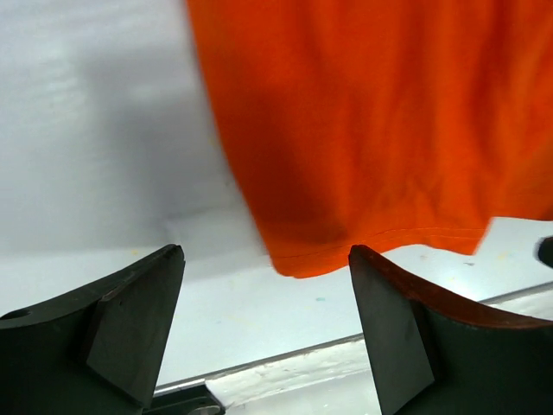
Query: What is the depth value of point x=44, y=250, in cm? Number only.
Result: 14.1
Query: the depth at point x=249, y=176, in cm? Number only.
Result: 13.0
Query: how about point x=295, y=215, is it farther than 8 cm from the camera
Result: yes
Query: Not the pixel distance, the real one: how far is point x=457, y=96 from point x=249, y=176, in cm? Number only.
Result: 7.9
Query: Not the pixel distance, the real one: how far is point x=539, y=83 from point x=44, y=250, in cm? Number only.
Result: 20.2
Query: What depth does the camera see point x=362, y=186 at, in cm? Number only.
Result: 13.5
